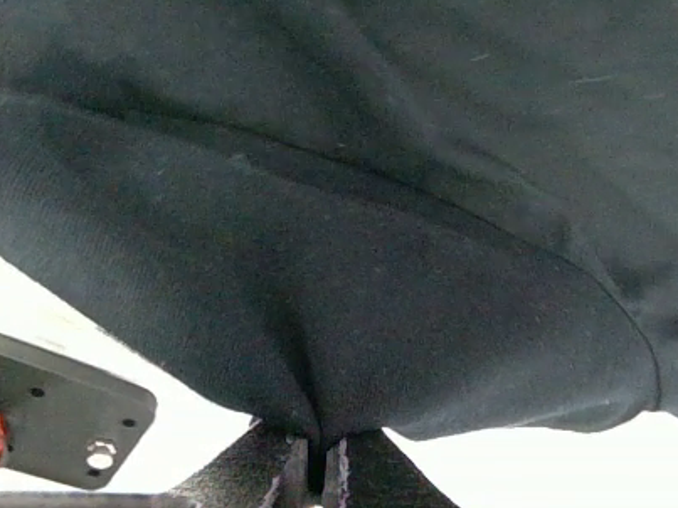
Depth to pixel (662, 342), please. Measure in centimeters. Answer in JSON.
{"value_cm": 23.6}
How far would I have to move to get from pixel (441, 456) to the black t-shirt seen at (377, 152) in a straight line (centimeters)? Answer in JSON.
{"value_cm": 20.4}
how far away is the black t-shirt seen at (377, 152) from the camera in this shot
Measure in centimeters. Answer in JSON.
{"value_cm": 19.9}
